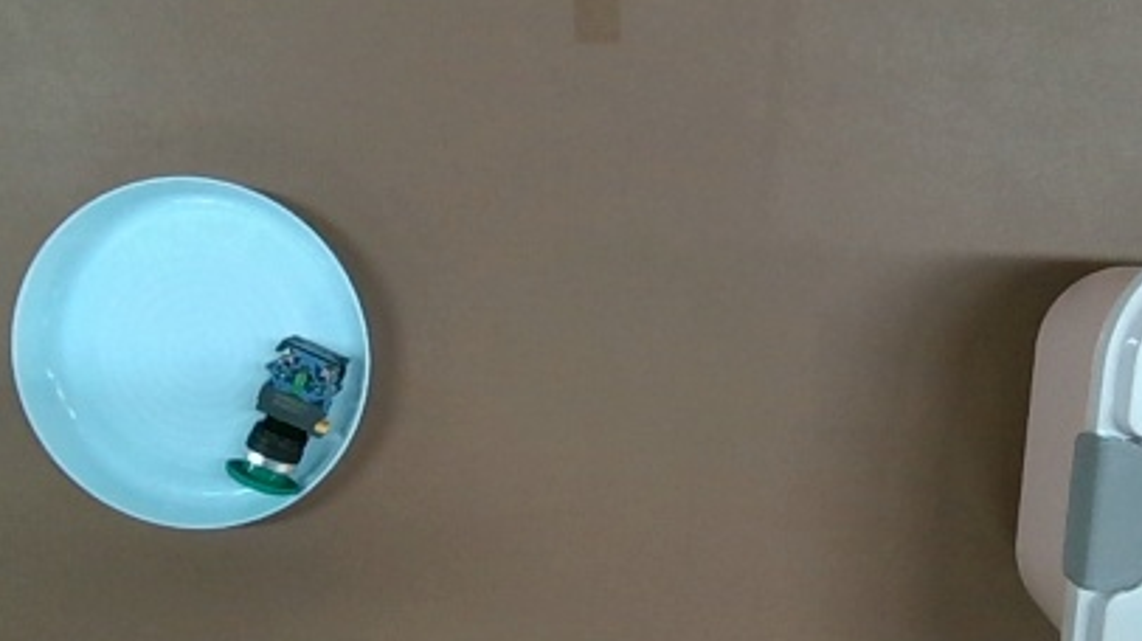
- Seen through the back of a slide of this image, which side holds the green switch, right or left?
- Right.
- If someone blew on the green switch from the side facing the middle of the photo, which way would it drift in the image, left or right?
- Left.
